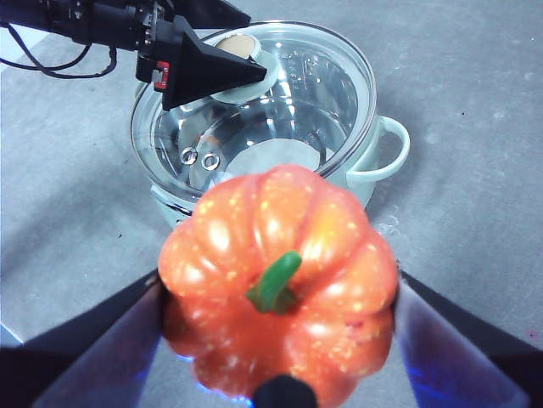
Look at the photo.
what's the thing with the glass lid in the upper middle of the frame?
a cooking pot
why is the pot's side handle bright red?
It isn't red, the side handle is a pale whitish green.
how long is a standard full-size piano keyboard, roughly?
about 1.2 m
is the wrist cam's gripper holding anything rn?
Yes, it's holding an orange pumpkin with a green stem.
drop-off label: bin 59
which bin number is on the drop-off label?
bin 59
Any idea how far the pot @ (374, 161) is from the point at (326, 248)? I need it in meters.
~0.283 m
